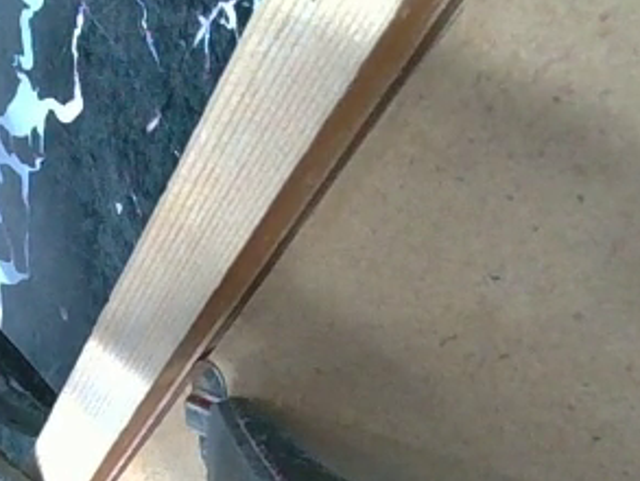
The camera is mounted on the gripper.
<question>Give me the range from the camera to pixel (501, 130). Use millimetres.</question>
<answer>104</answer>
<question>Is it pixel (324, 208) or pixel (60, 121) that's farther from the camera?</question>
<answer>pixel (60, 121)</answer>
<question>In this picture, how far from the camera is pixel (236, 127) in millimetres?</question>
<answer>115</answer>
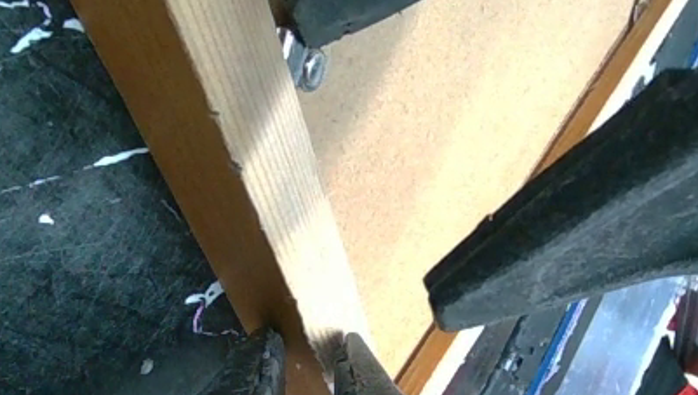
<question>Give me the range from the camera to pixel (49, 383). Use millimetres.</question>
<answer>113</answer>
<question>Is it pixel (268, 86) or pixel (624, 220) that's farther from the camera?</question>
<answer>pixel (268, 86)</answer>
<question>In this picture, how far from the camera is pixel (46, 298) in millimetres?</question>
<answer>107</answer>
